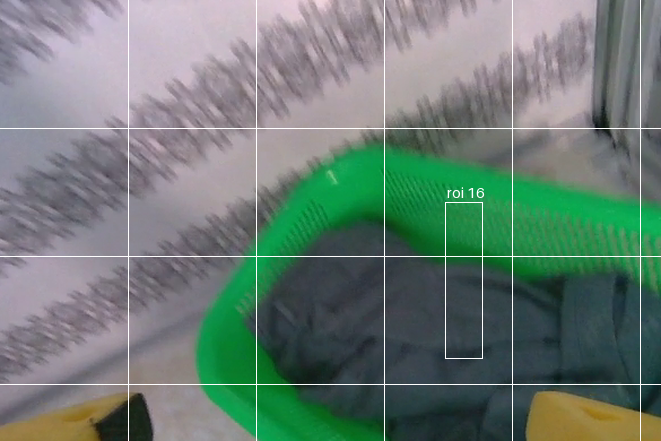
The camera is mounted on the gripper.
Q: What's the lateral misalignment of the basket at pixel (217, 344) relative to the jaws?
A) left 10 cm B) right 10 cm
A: A) left 10 cm
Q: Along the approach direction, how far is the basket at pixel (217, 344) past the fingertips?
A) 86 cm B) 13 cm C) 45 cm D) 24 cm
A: D) 24 cm
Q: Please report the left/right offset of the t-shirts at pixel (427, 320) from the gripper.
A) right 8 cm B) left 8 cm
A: A) right 8 cm
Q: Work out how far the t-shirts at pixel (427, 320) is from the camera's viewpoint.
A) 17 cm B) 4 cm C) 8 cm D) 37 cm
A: D) 37 cm
